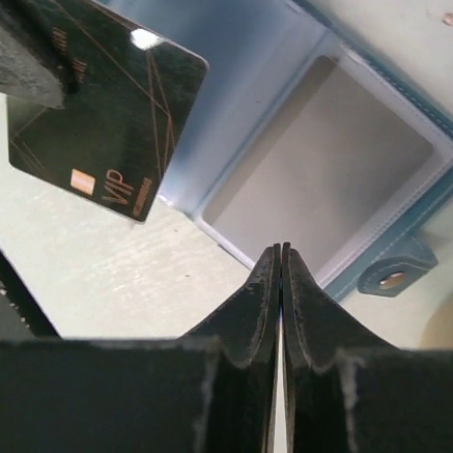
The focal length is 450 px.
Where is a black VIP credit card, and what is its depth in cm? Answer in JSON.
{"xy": [92, 146], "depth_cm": 14.7}
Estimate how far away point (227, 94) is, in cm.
16.9
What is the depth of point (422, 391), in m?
0.031
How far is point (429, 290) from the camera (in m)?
0.189
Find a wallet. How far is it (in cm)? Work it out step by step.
Location: (321, 160)
Edges: (188, 217), (340, 25)
Size in the image = √((340 − 188)² + (217 − 25)²) = 245 px
Real size ≈ 10.0 cm
Distance from the camera = focal length × real size ÷ size in the image = 450 × 10.0 ÷ 245 = 18.4 cm
